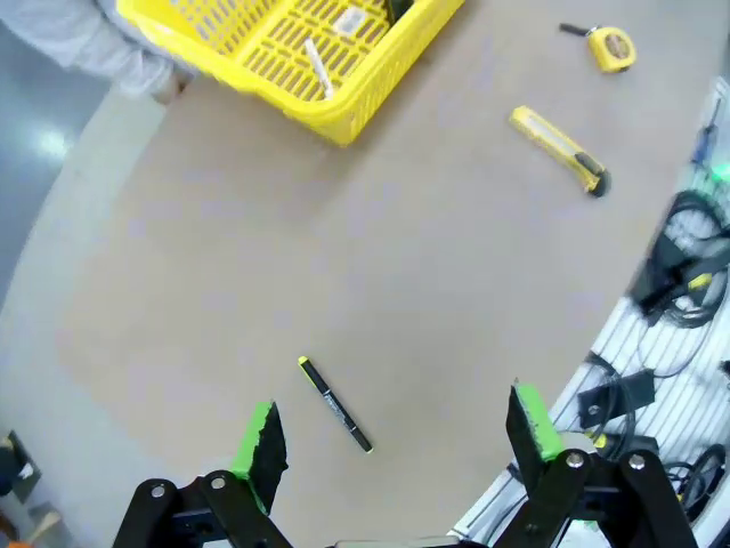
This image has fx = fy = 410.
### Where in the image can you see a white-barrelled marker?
[317, 67]

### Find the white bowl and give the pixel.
I don't see the white bowl anywhere in the frame.

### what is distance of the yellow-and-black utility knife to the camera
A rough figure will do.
0.42 meters.

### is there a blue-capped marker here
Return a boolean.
False

